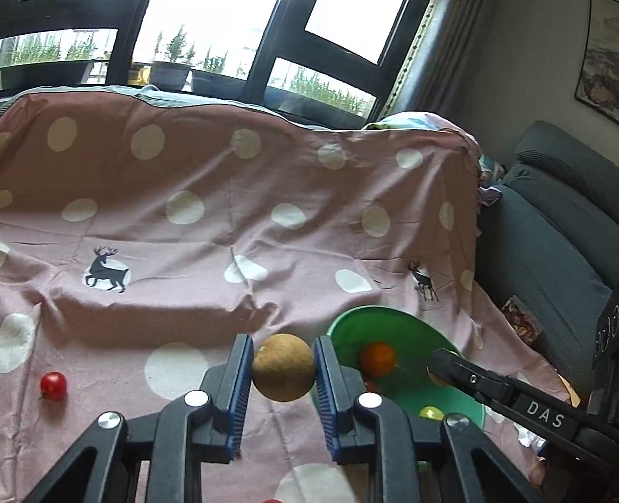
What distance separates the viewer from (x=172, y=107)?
488 mm

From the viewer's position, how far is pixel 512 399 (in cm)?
9.7

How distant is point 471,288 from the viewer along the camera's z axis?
2.166 feet

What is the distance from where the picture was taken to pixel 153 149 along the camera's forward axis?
1.563 feet

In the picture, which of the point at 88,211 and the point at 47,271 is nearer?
the point at 47,271

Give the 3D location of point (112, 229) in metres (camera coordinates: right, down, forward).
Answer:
(-0.308, -0.039, 0.385)

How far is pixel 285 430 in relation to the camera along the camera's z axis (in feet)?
0.754

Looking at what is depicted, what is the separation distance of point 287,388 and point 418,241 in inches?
23.29

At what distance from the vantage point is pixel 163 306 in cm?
28.4

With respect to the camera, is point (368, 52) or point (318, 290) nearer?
point (318, 290)

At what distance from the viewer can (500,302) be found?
63.0cm

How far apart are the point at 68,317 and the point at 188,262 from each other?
19.7 centimetres

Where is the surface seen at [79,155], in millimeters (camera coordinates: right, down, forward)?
(-426, -192, 405)

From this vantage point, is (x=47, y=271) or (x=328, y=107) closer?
(x=47, y=271)

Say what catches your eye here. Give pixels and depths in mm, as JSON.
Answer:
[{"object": "round brown rough-skinned fruit", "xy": [283, 368], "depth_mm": 103}]

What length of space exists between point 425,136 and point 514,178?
1.630 feet

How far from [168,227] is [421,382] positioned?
1.456ft

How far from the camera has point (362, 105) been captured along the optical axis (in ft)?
4.651
